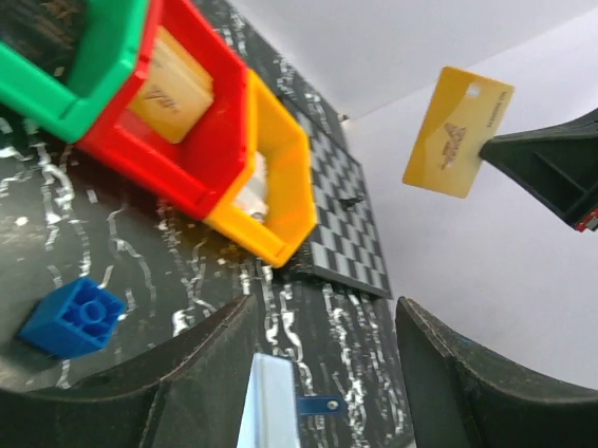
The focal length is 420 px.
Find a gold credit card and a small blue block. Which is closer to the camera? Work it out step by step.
Gold credit card: at (468, 105), depth ~ 28.3 cm
Small blue block: at (74, 322), depth ~ 23.7 cm
Comparison: 23.7 < 28.3
Answer: small blue block
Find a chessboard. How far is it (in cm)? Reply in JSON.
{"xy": [341, 253], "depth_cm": 67.2}
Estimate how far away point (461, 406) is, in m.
0.077
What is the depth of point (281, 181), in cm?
51.3
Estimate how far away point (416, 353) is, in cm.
11.4
